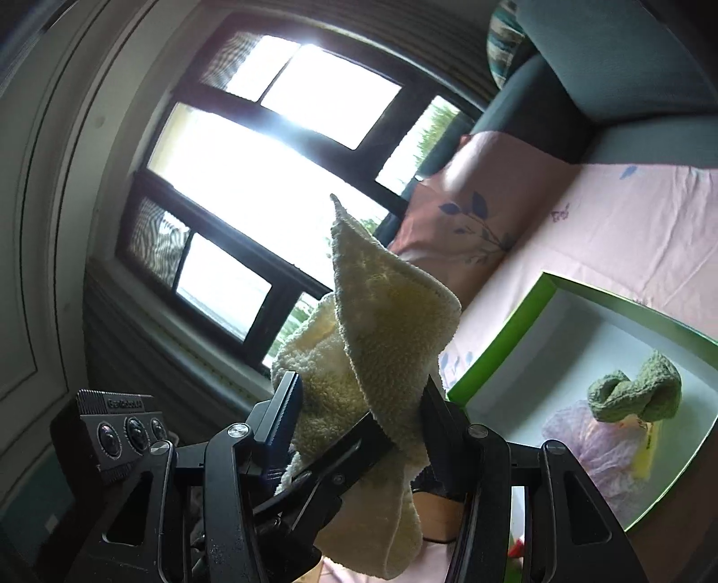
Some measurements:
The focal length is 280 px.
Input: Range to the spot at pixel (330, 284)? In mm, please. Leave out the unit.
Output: 1425
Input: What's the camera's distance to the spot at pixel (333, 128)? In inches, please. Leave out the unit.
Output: 44.4
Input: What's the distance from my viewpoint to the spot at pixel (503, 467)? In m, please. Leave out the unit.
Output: 0.058
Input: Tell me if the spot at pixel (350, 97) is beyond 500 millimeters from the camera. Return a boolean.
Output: true
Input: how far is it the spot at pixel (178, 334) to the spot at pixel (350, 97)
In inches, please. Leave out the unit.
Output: 65.2
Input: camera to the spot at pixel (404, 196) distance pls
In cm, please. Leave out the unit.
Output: 123.0
